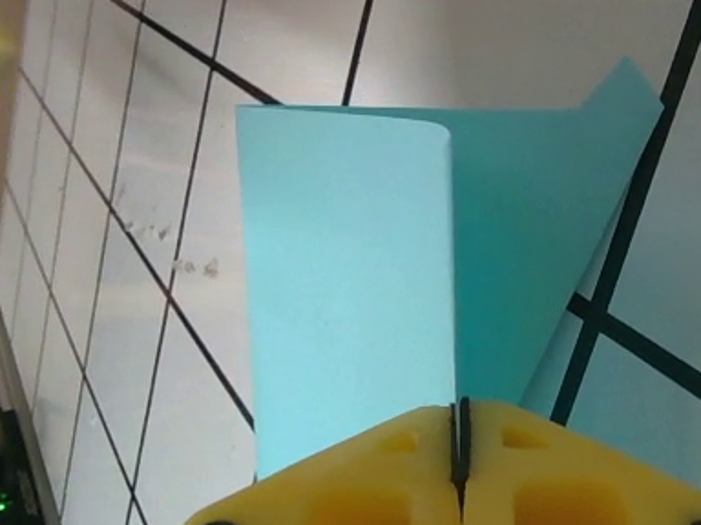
Q1. How far does the turquoise paper plane sit to either side of the jaws, in mm?
A1. 6 to the left

Q2. How far past the fingertips, in the pointing direction, is the turquoise paper plane, in mm? Leave out the unit.
A2. 25

Q3. What vertical correction in the tool frame aligns the tool tip with the turquoise paper plane, in mm?
A3. 16 up

